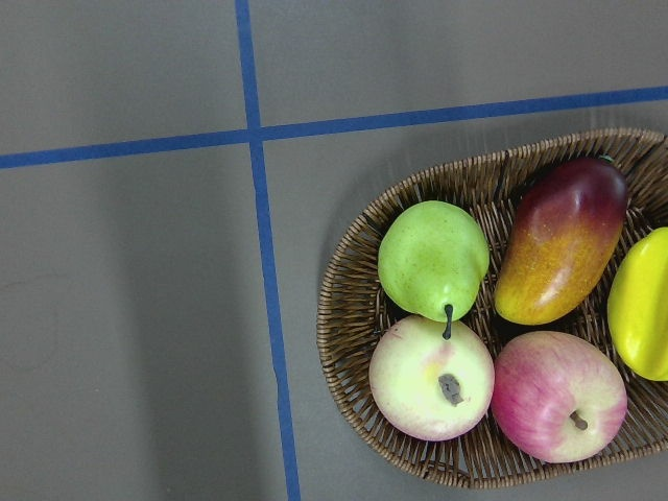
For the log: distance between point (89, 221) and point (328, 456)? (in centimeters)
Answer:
26.2 cm.
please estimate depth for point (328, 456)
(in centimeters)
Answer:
38.4 cm.
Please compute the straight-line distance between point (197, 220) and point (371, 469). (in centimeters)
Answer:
23.9 cm.
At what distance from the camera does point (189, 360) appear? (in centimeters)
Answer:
37.8 cm.
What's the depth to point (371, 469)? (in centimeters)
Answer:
38.5 cm.
